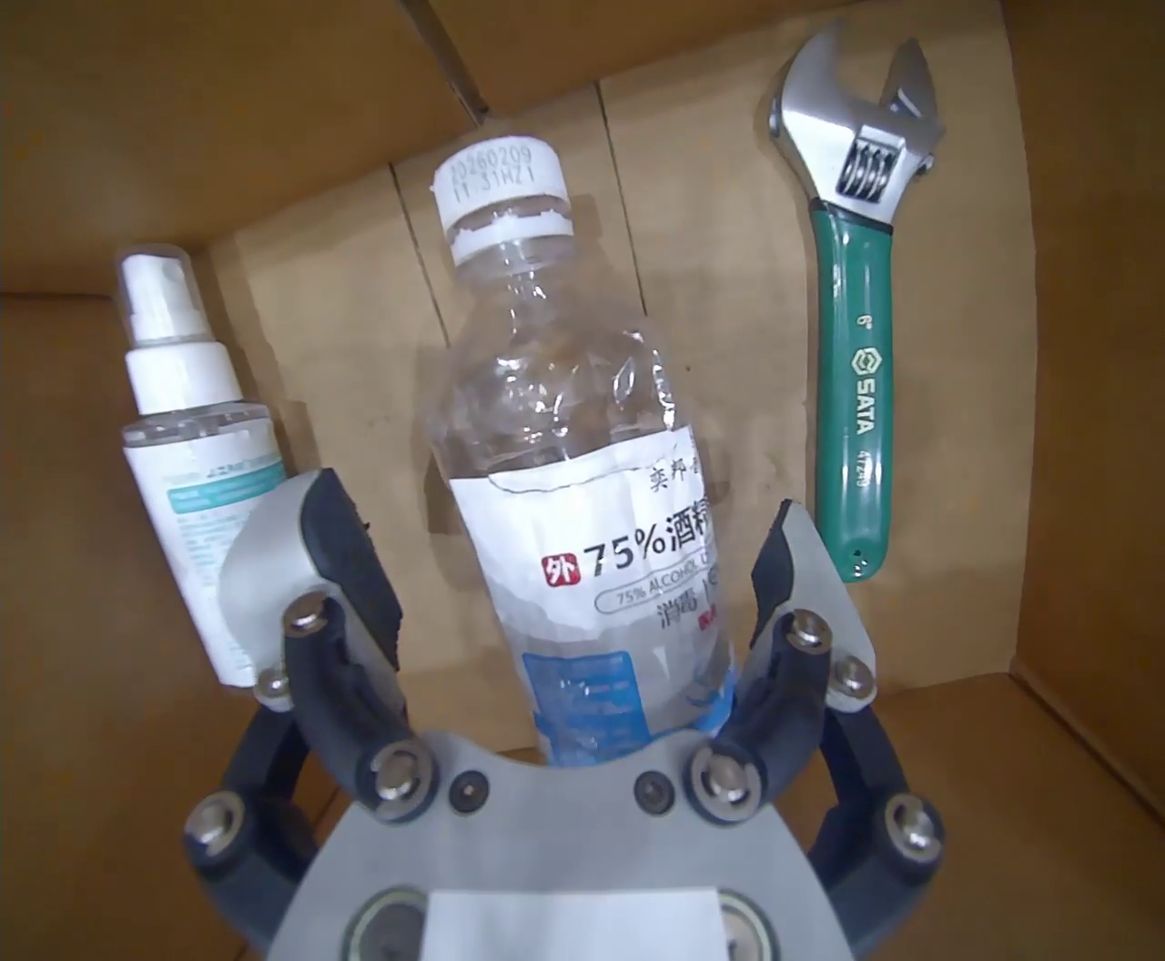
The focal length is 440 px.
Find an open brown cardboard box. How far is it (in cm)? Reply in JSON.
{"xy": [275, 110], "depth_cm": 8.7}
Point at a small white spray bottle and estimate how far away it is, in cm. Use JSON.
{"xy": [195, 456], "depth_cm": 12.5}
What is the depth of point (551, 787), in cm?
5.8
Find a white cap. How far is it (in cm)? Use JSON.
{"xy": [502, 178], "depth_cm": 8.7}
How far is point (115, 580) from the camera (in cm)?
13.8
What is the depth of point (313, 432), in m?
0.151
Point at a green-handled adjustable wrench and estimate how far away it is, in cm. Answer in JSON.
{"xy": [857, 363], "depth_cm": 12.2}
